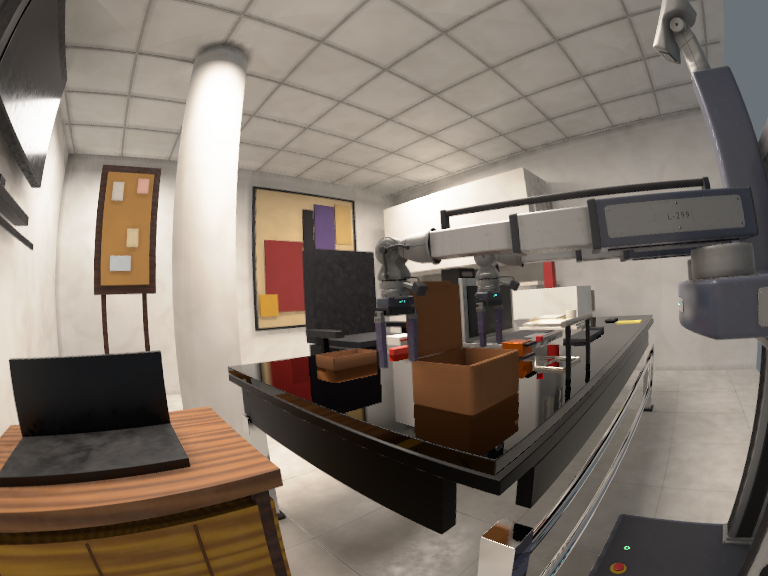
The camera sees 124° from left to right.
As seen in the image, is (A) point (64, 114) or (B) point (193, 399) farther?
(A) point (64, 114)

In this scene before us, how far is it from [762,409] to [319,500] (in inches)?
74.10

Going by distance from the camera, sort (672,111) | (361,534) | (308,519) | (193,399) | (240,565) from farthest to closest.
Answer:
(672,111)
(193,399)
(308,519)
(361,534)
(240,565)

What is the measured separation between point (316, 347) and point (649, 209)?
104.50 inches

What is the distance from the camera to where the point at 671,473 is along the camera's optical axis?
1252 millimetres

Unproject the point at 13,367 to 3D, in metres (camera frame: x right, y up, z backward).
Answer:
(-1.104, -0.237, -0.615)

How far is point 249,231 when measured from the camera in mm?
4558

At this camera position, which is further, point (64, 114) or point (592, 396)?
point (64, 114)

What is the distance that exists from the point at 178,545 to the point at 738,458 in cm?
254.1

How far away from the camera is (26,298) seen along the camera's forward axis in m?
1.75

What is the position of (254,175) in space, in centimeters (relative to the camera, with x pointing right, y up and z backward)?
(-184.3, 160.1, -462.9)

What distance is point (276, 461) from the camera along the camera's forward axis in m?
2.07

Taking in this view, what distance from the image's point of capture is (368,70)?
2.62 meters

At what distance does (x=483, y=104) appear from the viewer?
3.22 m

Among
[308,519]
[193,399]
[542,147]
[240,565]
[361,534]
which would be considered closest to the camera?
[240,565]

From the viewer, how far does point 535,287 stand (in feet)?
12.17

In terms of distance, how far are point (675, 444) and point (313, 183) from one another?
5.44 m

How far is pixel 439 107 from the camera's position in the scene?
3.31m

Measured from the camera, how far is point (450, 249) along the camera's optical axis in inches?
26.70

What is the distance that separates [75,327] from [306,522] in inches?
140.99

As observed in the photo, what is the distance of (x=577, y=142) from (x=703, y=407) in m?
3.47

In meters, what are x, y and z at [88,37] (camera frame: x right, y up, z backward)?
(-2.106, 1.785, -1.419)

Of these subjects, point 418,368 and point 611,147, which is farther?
point 611,147
